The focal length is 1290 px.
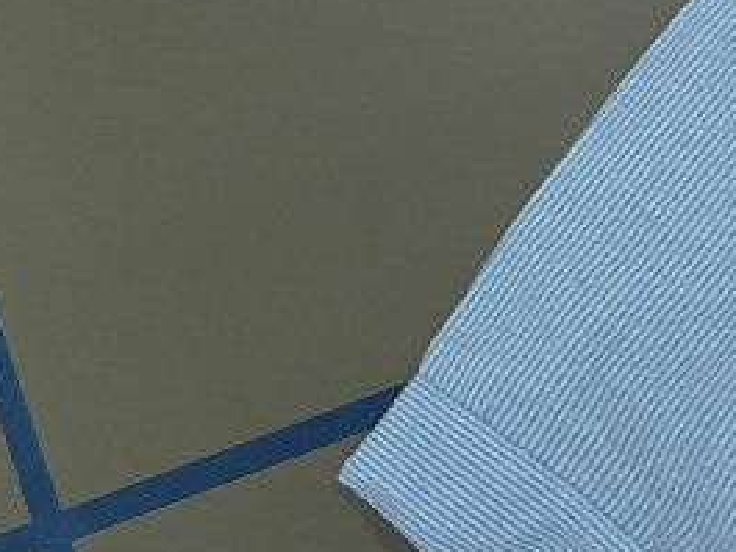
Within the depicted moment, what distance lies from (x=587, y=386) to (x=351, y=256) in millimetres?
85

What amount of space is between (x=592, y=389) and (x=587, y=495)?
0.107 feet

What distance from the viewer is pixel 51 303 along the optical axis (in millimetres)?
423

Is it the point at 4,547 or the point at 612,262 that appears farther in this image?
the point at 612,262

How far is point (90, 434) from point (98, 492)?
0.73 inches

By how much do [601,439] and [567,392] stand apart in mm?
17

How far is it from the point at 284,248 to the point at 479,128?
0.078 metres

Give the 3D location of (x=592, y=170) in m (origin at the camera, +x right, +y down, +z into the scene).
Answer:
(0.074, -0.036, 0.446)

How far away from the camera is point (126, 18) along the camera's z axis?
438 millimetres

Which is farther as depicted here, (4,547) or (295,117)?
(295,117)

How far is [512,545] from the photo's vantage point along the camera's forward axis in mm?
423

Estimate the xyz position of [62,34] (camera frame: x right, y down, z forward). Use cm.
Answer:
(-10.5, -8.4, 43.5)

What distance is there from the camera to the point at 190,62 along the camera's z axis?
439mm

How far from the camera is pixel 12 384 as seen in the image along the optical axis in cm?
41.8

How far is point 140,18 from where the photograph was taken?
17.28 inches

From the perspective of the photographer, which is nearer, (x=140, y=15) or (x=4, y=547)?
(x=4, y=547)

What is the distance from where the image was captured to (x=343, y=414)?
43.0 cm

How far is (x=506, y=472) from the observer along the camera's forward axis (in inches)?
16.73

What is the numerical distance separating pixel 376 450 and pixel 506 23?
0.500ft

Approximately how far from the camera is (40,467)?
1.364ft

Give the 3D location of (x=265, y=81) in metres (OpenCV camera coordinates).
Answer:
(-0.035, -0.066, 0.441)
